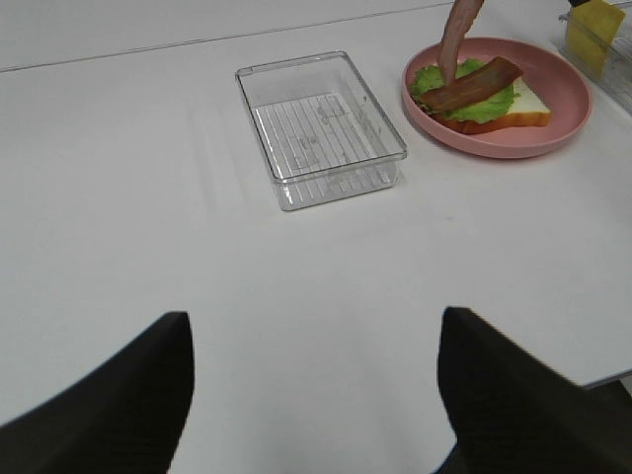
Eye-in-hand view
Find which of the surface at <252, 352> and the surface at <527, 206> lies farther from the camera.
The surface at <527, 206>.
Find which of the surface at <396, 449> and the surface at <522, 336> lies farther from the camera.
The surface at <522, 336>.
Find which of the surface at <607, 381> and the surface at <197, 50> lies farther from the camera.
The surface at <197, 50>.
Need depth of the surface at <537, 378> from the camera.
About 3 inches.
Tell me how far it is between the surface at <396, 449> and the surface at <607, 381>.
About 7 inches.
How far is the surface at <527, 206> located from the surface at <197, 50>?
About 18 inches.
